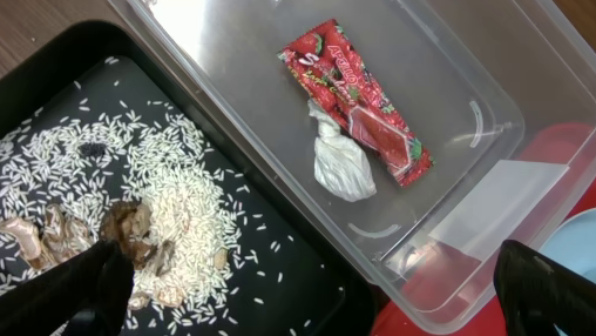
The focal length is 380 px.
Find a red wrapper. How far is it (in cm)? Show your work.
Position in the image: (322, 59)
Opposite edges: (304, 34), (416, 179)
Apparent size = √((416 - 304)² + (179 - 34)²) = 183 px
Actual size ≈ 13.5 cm
Distance = focal length · actual size / apparent size = 380 · 13.5 / 183 = 28.0 cm
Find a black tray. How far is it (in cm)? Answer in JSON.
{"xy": [332, 301], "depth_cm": 27.8}
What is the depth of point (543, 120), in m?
0.296
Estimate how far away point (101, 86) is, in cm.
26.8
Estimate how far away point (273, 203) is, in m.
0.278
